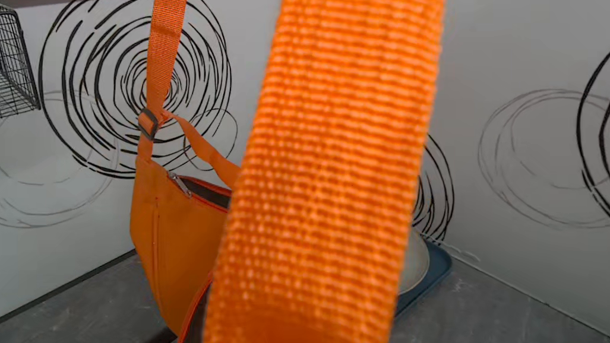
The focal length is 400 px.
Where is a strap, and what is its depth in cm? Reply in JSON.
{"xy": [353, 32], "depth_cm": 6.3}
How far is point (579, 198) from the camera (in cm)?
54.0
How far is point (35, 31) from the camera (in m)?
0.528
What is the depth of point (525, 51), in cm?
54.1
